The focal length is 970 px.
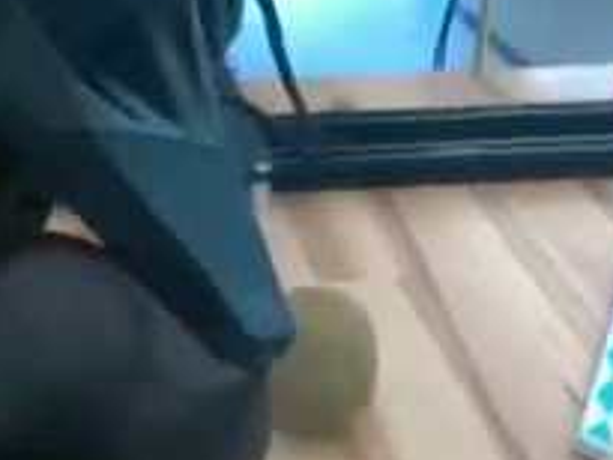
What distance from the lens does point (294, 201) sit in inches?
24.08

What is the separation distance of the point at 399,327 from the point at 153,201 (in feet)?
1.261

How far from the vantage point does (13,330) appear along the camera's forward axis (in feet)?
0.400

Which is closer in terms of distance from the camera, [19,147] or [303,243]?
[19,147]

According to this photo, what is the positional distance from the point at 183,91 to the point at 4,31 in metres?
0.032

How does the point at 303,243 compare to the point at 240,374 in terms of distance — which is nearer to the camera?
the point at 240,374

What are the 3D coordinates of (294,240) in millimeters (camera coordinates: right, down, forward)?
(-9, 6, 572)

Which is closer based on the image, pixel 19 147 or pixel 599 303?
pixel 19 147

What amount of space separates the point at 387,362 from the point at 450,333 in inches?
1.72

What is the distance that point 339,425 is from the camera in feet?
1.404

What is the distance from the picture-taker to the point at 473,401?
460 millimetres

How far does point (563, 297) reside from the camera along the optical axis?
544mm

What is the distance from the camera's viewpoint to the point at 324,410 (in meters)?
0.418

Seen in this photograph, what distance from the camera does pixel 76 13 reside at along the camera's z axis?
0.495 feet

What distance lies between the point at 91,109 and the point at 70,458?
0.050 m

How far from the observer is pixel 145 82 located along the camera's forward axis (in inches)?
6.12

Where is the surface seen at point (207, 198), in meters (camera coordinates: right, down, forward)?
(-0.014, -0.004, 0.140)

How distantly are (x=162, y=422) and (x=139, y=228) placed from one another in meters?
0.027

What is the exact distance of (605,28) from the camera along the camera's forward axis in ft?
11.696

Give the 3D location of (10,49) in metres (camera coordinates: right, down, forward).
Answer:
(-0.042, -0.026, 0.135)

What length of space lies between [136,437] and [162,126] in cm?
4.9
